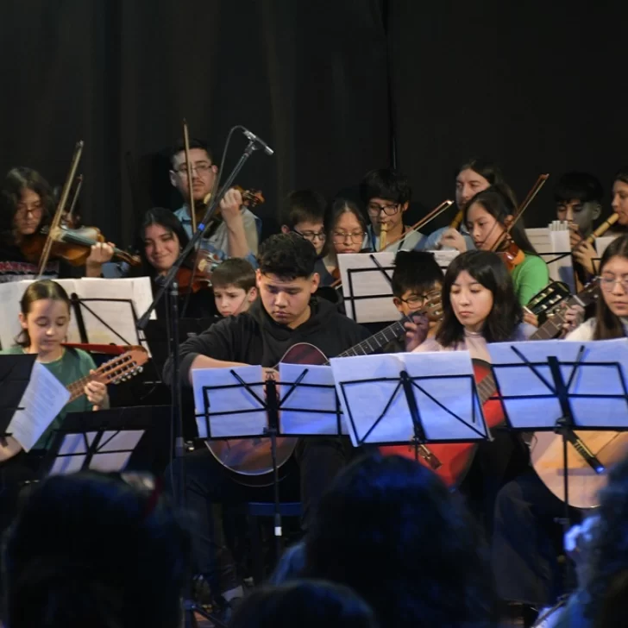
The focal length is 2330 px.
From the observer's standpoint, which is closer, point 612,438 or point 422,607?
point 422,607

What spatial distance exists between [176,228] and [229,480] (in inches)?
127

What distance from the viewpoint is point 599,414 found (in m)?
6.97

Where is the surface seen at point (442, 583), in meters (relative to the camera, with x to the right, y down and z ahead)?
(0.17, 0.36, 3.06)

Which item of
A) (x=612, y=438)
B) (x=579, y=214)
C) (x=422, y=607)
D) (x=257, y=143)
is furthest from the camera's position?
(x=579, y=214)

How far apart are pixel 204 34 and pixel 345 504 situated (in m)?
10.5

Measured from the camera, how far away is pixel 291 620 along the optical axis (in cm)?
225

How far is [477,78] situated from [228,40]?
1569 millimetres

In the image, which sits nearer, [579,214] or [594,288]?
[594,288]

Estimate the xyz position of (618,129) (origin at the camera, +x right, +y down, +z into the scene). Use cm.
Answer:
(182, -110, 1391)

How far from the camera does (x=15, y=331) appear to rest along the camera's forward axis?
32.2 ft

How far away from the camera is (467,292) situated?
859cm

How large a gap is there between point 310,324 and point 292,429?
119 centimetres

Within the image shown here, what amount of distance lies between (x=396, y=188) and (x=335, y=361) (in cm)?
522

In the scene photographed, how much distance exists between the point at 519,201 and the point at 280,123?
1.49 m

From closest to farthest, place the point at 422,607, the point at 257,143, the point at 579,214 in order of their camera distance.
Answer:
the point at 422,607 → the point at 257,143 → the point at 579,214

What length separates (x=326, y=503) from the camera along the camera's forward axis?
321 centimetres

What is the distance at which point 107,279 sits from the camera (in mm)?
9859

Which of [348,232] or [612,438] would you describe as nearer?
[612,438]

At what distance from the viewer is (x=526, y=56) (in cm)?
1405

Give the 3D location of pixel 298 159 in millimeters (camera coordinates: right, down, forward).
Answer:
(-96, -933, 14023)

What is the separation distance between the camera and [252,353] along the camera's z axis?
8.95m

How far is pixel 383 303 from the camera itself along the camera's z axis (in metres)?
9.91
